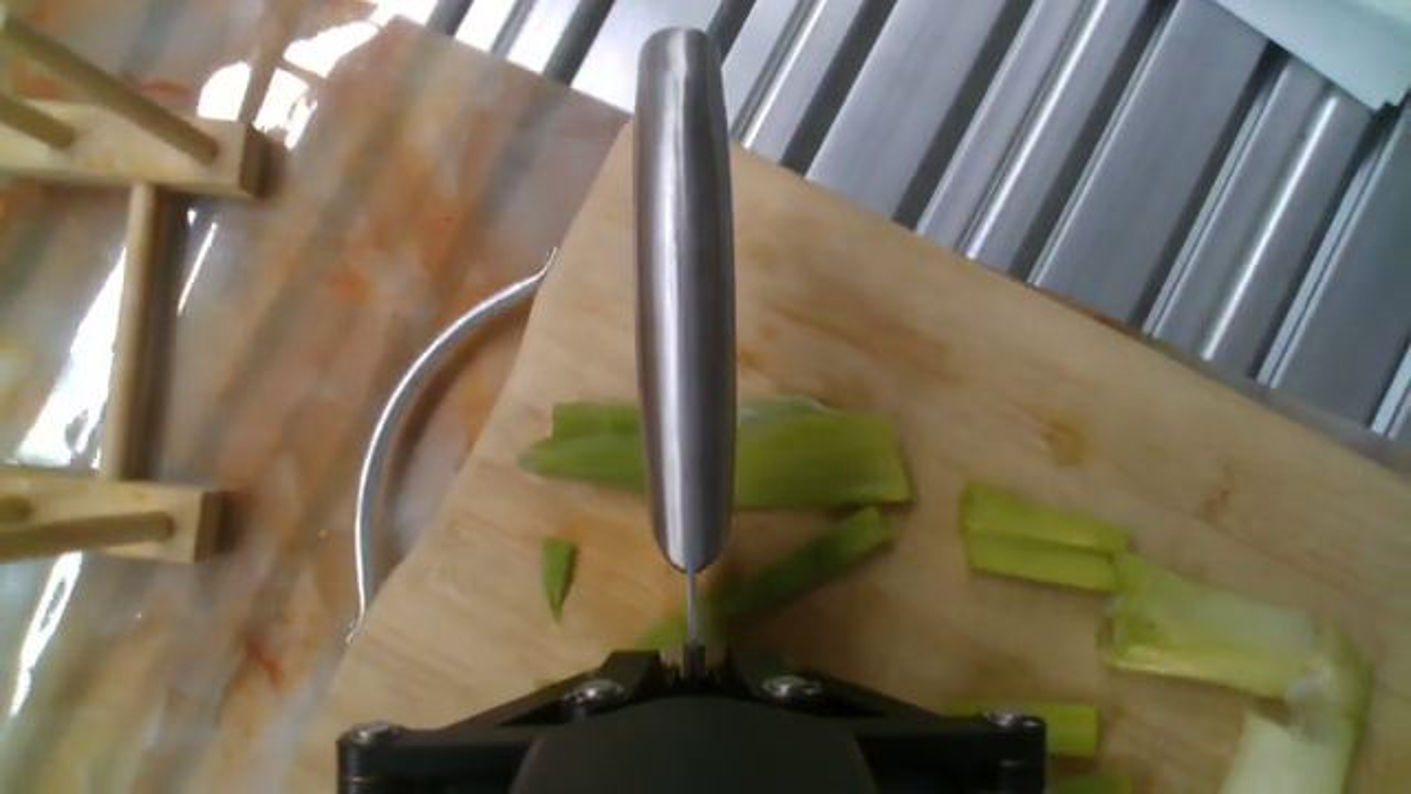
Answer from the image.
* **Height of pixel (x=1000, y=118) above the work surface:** 0 centimetres
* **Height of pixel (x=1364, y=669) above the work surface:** 2 centimetres
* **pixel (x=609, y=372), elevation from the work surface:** 2 centimetres
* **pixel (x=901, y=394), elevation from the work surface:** 2 centimetres
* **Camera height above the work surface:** 31 centimetres
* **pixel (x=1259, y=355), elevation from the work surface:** 0 centimetres
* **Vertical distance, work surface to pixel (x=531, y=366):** 2 centimetres
